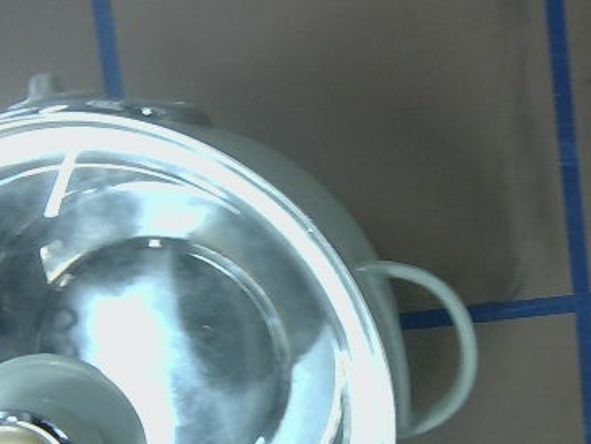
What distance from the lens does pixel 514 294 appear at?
403 mm

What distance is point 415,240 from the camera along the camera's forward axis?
409mm

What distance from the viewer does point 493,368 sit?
0.41m

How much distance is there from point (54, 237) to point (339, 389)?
147 mm

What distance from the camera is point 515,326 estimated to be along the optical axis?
40.4cm

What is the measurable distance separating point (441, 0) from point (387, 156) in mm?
86

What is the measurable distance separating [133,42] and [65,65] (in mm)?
40

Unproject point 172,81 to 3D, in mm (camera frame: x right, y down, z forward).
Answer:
(-66, -75, 424)

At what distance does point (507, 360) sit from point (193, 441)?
6.90 inches

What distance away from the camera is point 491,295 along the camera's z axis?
0.41 metres

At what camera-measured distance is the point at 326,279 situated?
0.945 feet

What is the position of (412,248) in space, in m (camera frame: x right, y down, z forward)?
(0.064, 0.015, 0.410)

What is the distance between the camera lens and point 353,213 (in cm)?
41.4

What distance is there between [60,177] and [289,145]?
0.13m

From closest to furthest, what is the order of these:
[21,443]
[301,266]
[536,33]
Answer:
[21,443] < [301,266] < [536,33]

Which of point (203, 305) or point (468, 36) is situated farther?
point (468, 36)

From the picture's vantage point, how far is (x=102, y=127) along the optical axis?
0.968ft

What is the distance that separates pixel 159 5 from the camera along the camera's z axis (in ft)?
1.39

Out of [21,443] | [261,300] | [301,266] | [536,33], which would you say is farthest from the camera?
[536,33]

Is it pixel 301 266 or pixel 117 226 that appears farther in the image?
pixel 117 226

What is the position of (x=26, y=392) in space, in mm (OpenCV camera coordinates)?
(-87, 56, 251)

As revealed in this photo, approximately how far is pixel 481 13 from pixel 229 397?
0.24 m

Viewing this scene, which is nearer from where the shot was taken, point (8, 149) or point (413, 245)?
point (8, 149)
